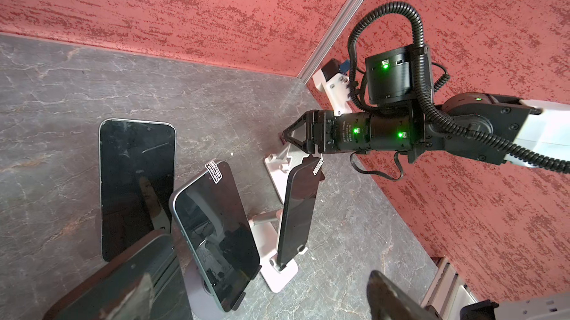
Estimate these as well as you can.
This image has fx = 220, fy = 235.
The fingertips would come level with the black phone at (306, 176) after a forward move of 17.5 centimetres.
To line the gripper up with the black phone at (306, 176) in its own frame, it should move 6.1 centimetres to the right and 5.2 centimetres down.
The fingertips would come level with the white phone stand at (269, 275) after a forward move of 16.8 centimetres.
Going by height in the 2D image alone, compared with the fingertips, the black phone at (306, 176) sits higher.
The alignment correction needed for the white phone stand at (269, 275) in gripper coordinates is 1.8 centimetres to the right and 21.6 centimetres down.
